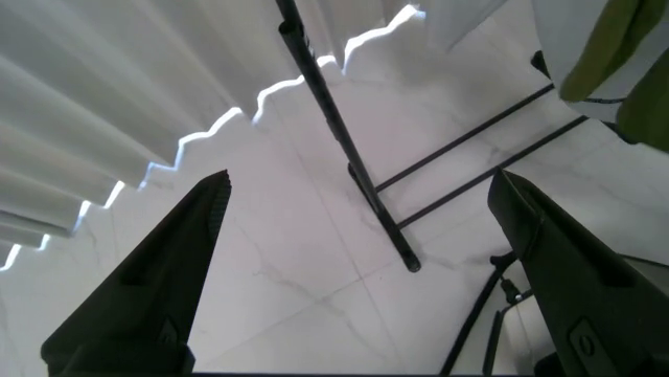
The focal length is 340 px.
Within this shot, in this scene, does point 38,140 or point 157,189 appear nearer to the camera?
point 38,140

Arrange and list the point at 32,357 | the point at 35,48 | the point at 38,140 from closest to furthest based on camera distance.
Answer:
the point at 35,48, the point at 38,140, the point at 32,357

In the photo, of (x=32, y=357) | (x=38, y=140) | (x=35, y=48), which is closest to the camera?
(x=35, y=48)

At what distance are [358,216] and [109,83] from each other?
0.902 m

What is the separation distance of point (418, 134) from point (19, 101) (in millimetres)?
1205

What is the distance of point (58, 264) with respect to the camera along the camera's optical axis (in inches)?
53.85

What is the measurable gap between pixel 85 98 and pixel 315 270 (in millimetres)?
886

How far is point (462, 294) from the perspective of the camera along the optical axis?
939mm

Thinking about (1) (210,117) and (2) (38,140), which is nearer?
(2) (38,140)

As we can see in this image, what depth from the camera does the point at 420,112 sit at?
3.932 feet

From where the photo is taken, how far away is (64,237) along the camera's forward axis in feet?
4.600

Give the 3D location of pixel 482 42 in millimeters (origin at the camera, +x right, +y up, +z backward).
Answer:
(549, 545, -1237)

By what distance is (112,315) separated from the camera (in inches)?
5.22

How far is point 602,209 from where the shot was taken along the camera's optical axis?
36.32 inches

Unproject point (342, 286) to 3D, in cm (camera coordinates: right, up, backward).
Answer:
(3.0, -29.0, -103.9)

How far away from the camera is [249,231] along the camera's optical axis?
1203 mm

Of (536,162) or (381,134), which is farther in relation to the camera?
(381,134)

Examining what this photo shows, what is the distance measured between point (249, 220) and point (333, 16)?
31.59 inches

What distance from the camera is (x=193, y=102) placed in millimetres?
1284

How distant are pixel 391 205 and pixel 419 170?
0.499 feet

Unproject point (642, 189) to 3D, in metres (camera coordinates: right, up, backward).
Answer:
(0.842, 0.007, -0.915)

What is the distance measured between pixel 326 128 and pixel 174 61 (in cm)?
55.9

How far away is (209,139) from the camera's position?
4.645 ft
